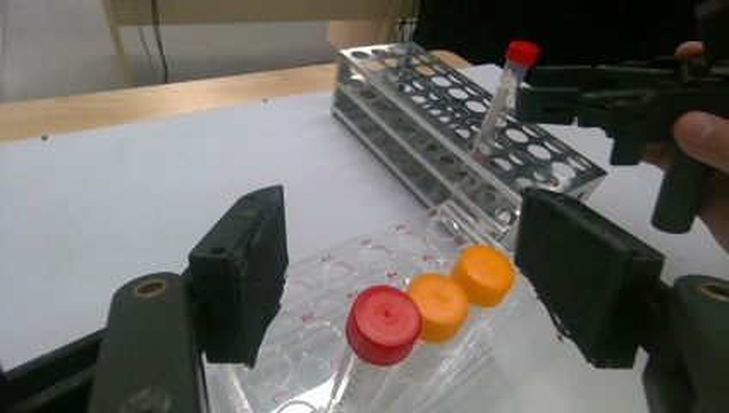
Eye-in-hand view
Hey, how wide's the red cap near <384, 320>? Roughly is fine. The red cap near <384, 320>: about 19 mm.
I'm wondering how far the red cap near <384, 320> is from the orange-capped tube near <483, 272>. Roughly is fine. Approximately 45 mm.
